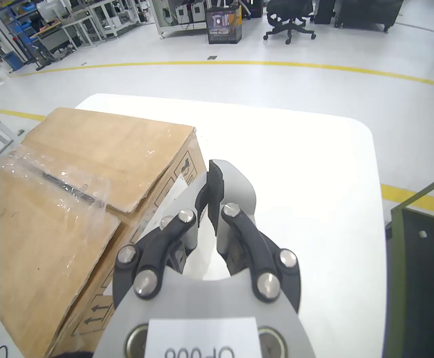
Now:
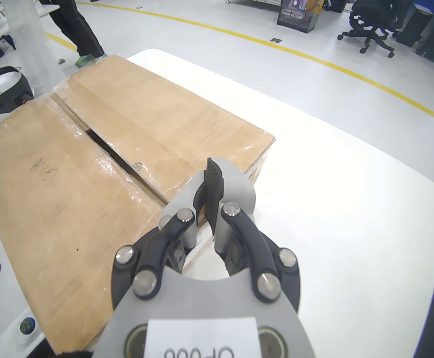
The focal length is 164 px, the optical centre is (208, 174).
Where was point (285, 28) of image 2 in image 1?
[218, 45]
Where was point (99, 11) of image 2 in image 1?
[46, 77]
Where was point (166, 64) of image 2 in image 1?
[108, 103]
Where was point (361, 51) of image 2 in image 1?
[286, 42]
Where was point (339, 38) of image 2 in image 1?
[265, 38]
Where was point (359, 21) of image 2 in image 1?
[278, 19]
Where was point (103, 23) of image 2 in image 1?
[52, 86]
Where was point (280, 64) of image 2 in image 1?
[222, 75]
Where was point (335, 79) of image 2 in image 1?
[271, 73]
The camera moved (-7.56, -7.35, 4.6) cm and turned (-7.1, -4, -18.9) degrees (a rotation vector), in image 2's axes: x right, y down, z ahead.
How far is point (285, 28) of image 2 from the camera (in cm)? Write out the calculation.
In image 1: (218, 45)
Lens distortion: too large to triangulate
Estimated depth ~ 200.9 cm
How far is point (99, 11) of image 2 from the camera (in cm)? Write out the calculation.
In image 1: (46, 77)
Lens distortion: too large to triangulate
Estimated depth ~ 287.5 cm
